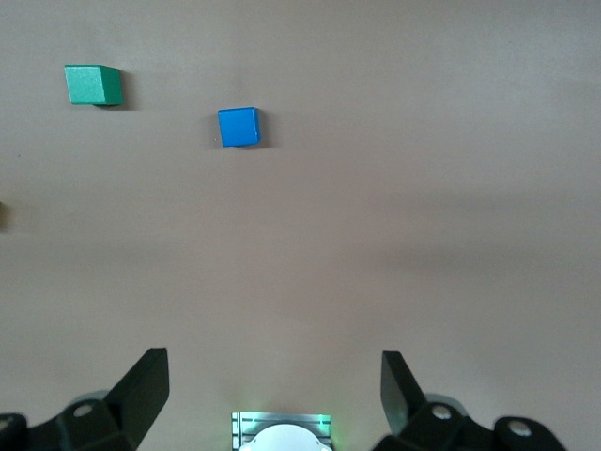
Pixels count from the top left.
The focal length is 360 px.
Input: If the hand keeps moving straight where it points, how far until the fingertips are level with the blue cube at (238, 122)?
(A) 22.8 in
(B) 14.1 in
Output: B
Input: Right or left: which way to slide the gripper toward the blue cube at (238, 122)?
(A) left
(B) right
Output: A
